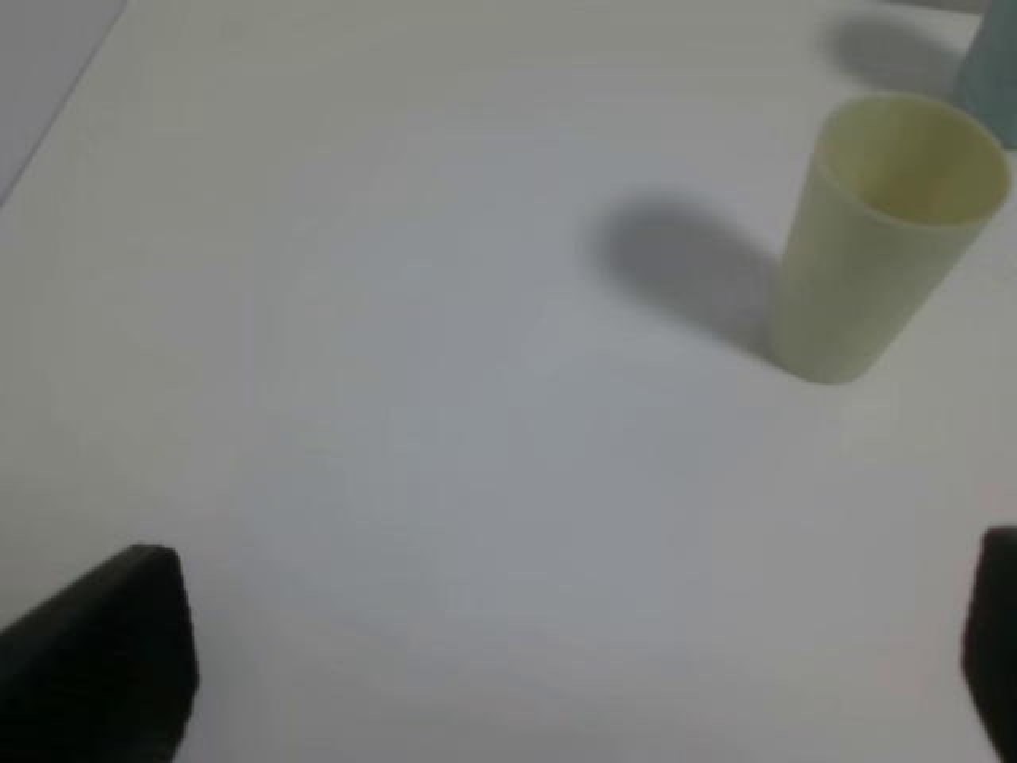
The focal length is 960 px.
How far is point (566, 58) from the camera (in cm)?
52.0
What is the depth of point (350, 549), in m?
0.329
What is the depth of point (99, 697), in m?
0.094
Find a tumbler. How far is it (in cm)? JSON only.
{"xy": [874, 256], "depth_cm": 31.6}
